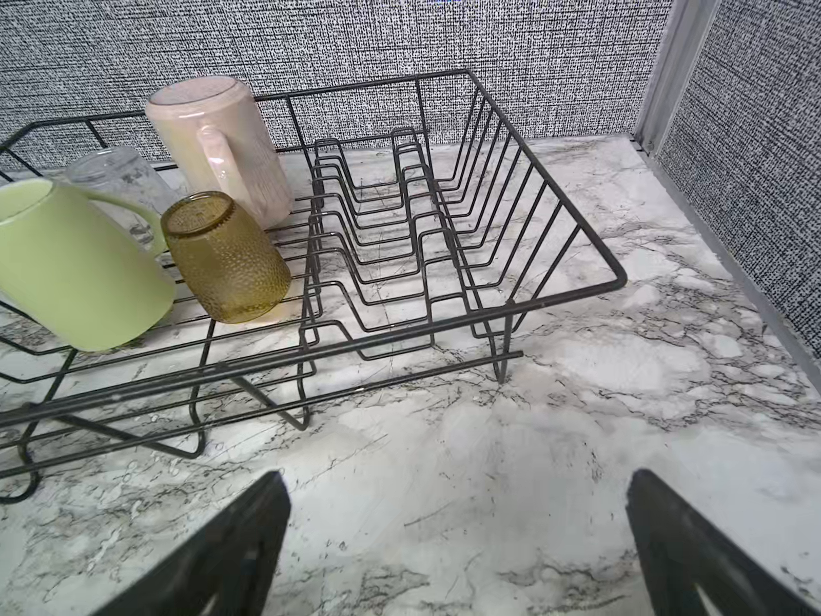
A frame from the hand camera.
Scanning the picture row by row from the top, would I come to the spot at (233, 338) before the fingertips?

Yes.

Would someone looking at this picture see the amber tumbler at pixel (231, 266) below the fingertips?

No.

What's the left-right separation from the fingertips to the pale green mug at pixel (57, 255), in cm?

That's 26.2 centimeters left.

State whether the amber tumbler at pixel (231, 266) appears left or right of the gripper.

Left, I think.

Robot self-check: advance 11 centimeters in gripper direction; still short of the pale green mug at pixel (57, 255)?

yes

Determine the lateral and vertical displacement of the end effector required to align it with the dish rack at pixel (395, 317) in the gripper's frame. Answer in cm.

It's 5.2 centimeters left and 7.3 centimeters down.

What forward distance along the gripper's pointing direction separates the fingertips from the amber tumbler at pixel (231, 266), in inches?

I'd say 7.0 inches.

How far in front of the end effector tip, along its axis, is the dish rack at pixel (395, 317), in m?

0.215 meters.

